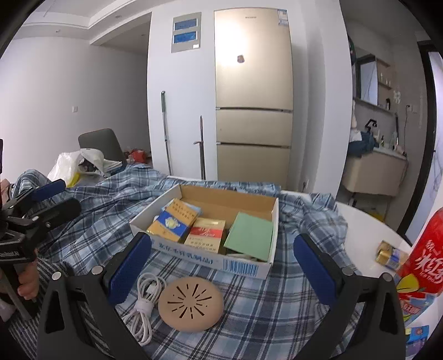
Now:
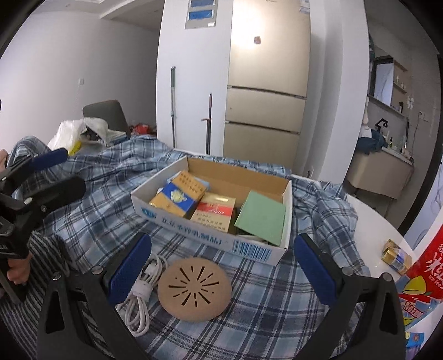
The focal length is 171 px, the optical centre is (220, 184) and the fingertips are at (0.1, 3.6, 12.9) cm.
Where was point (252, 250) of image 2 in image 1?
[240, 267]
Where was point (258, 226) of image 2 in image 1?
[246, 244]
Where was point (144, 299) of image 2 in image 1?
[146, 314]
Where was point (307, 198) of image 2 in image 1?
[295, 213]
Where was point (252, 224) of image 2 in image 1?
[241, 243]
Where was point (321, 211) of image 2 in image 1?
[308, 224]
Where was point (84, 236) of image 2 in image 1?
[89, 262]
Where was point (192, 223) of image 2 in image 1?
[186, 247]
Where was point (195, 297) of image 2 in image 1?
[191, 311]
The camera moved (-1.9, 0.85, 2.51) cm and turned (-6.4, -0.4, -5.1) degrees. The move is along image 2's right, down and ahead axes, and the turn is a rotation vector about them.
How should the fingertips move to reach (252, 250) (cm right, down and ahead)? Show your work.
In image 1: (240, 267)
Lens distortion: small
Corrected for the turn = (240, 267) rotated by (6.4, 0.4, 5.1) degrees = (234, 246)
Shift in x = 234 - 252 = -18 px
Pixels from centre = 234 - 220 = 14 px
Depth = (focal length × move right - pixels from centre × move ahead) / shift = (171 × (-1.9) - 14 × 2.51) / (-18) = (-324.9 - 35.14) / (-18) = -360.04 / (-18) = 20.0 cm
Right of the camera ≈ 3.9 cm
Down from the camera ≈ 8.3 cm
Offset = (right, down, depth) - fingertips = (3.9, 8.3, 20.0) - (0.1, 3.6, 12.9) = (3.8, 4.7, 7.1) cm
Would closing now pinch that exact spot? no
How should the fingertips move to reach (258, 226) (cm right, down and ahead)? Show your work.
In image 1: (246, 244)
Lens distortion: small
Corrected for the turn = (246, 244) rotated by (6.4, 0.4, 5.1) degrees = (242, 225)
Shift in x = 242 - 258 = -16 px
Pixels from centre = 242 - 220 = 22 px
Depth = (focal length × move right - pixels from centre × move ahead) / shift = (171 × (-1.9) - 22 × 2.51) / (-16) = (-324.9 - 55.22) / (-16) = -380.12 / (-16) = 23.8 cm
Right of the camera ≈ 5.4 cm
Down from the camera ≈ 6.0 cm
Offset = (right, down, depth) - fingertips = (5.4, 6.0, 23.8) - (0.1, 3.6, 12.9) = (5.3, 2.4, 10.9) cm
Would closing now pinch that exact spot? no
